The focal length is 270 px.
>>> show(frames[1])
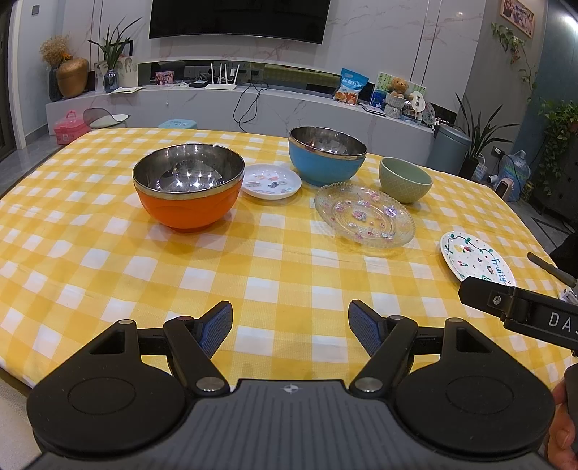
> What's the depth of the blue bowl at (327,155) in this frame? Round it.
0.36 meters
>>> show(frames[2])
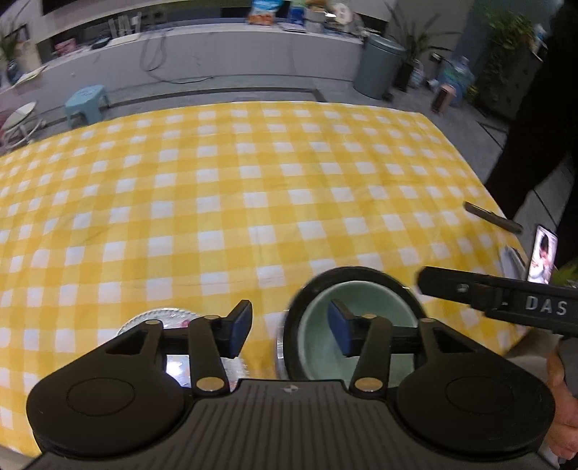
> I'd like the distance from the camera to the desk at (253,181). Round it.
0.36 meters
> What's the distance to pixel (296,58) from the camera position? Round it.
1.34 meters
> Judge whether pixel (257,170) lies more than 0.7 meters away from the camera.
no
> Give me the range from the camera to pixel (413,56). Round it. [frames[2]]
1.45 meters
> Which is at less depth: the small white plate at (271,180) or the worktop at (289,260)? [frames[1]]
the worktop
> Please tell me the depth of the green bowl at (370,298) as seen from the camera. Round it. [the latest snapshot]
0.18 meters
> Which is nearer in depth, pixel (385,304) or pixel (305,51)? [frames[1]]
pixel (385,304)
